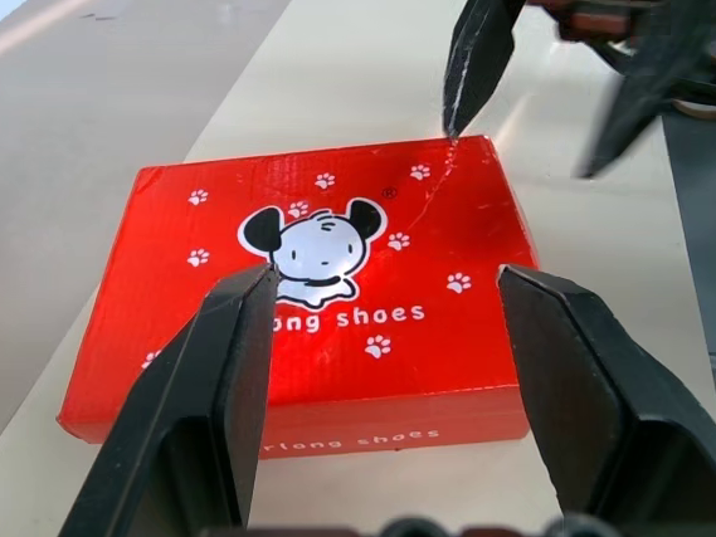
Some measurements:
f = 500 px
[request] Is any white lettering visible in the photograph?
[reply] Yes, white lettering is visible in the photograph.
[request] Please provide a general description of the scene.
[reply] A red shoebox decorated with white paw prints and a cartoon dog with black ears lies on a pale surface. Two dark gripper fingers extend from the lower part of the view on either side of the box. Other dark mechanical parts, some of them blurred, are visible at the upper right.
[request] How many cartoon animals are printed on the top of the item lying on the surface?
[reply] There is one cartoon animal printed on the top.
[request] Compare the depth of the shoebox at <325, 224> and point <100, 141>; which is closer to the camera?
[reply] The shoebox at <325, 224>, by the look of it.
